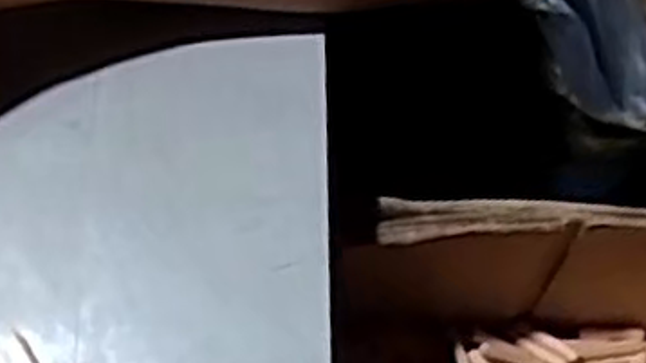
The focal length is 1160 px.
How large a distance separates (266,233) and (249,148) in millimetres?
31

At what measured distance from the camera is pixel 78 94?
390 mm

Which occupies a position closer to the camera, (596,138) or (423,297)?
(423,297)

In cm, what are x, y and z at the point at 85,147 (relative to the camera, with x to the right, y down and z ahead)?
(-7.8, -1.1, 38.3)

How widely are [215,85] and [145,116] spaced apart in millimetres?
26

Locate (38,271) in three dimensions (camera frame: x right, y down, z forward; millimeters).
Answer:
(-89, 28, 365)

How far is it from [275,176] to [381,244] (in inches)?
2.15

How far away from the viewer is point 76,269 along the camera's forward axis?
0.36m

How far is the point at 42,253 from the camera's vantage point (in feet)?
1.20

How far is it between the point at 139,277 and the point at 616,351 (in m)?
0.22

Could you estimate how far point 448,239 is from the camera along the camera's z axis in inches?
16.35

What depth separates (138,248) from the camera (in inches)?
14.50

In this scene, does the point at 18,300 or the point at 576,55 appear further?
the point at 576,55

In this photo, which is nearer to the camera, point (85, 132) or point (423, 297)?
point (85, 132)

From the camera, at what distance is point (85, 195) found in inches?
14.74

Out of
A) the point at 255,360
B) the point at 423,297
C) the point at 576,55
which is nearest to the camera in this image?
the point at 255,360

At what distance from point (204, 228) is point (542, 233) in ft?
0.42

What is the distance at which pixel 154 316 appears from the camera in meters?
0.36

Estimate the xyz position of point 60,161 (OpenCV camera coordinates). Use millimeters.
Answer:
(-86, -6, 380)

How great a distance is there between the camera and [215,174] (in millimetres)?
379

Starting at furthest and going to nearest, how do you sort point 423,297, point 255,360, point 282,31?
point 423,297 → point 282,31 → point 255,360

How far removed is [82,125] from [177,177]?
0.04 m

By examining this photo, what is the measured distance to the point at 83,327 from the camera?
1.175 feet
